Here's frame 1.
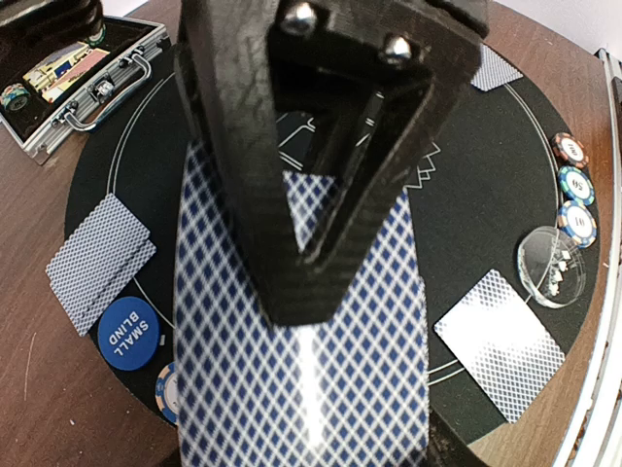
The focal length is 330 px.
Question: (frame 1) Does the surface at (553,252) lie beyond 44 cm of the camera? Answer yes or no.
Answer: No.

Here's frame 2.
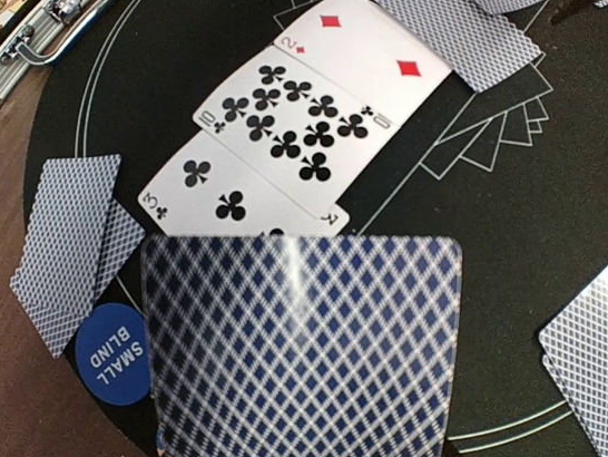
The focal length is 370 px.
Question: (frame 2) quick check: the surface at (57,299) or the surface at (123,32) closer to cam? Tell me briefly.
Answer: I'd say the surface at (57,299).

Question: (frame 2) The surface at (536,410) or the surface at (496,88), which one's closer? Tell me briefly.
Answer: The surface at (536,410) is nearer the lens.

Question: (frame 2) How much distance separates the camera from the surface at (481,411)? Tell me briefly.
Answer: The camera is 13.1 cm from the surface at (481,411).

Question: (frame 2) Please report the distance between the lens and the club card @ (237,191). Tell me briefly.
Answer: Its depth is about 16.7 cm.

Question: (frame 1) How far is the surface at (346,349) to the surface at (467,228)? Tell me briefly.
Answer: The distance is about 17.3 cm.

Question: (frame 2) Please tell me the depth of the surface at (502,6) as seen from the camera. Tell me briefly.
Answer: The surface at (502,6) sits about 17.8 cm away.

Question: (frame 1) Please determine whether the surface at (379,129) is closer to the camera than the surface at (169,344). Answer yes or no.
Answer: Yes.

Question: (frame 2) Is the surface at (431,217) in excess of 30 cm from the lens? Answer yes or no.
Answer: No.

